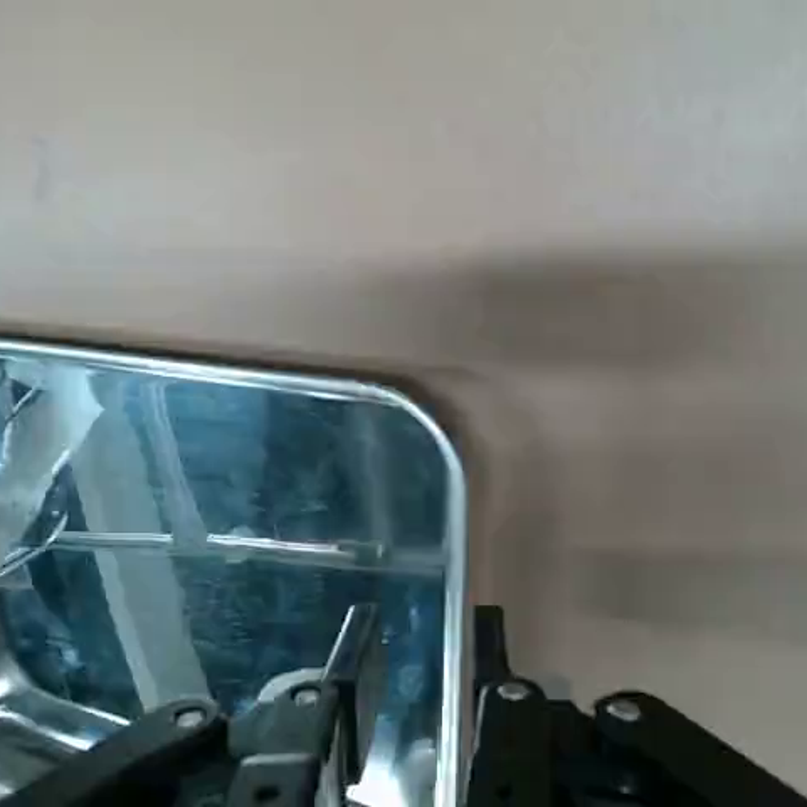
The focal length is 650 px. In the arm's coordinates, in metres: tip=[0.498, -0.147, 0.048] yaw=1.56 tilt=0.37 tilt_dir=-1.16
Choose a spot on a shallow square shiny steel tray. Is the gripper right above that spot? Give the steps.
Shallow square shiny steel tray: pixel (153, 528)
Where the gripper would land: (483, 554)
Error right in the picture ~ -0.125 m
Error up in the picture ~ -0.010 m (measured parallel to the ground, though from here the point appears above the landing spot)
Picture right, in the arm's axes = (cos(yaw), sin(yaw)) = (cos(1.56), sin(1.56)) = (0.011, 1.000)
Picture up, in the arm's axes = (-sin(yaw), cos(yaw)) = (-1.000, 0.011)
Move = error right * picture right + error up * picture up = -0.125 * (0.011, 1.000) + (-0.010) * (-1.000, 0.011) = (0.009, -0.125) m
Goal = tip + move = (0.498, -0.147) + (0.009, -0.125) = (0.507, -0.272) m
Distance to move = sqrt(0.009**2 + (-0.125)**2) = 0.125 m
Lined up (within 0.02 m)? 0.125 >= 0.02, so no
